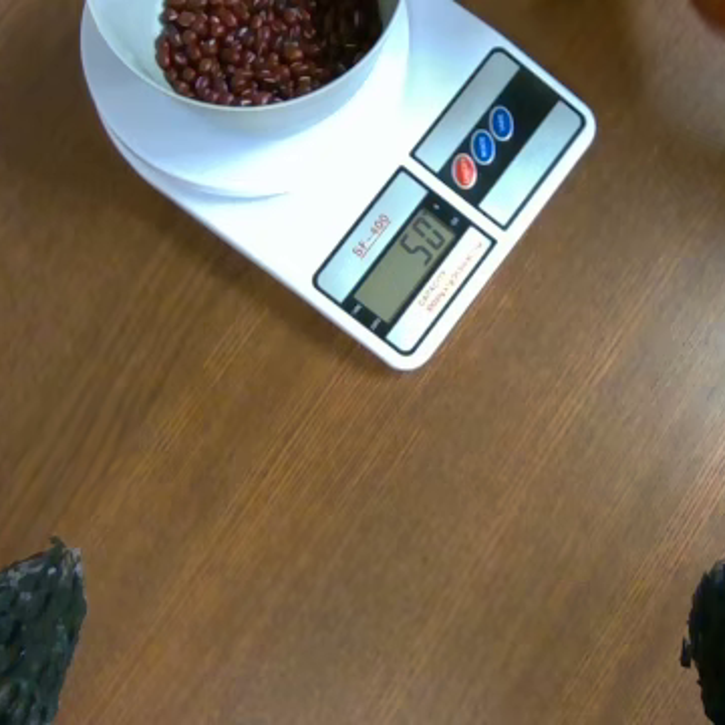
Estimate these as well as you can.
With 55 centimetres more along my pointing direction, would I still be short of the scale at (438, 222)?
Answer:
no
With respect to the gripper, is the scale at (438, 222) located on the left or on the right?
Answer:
right
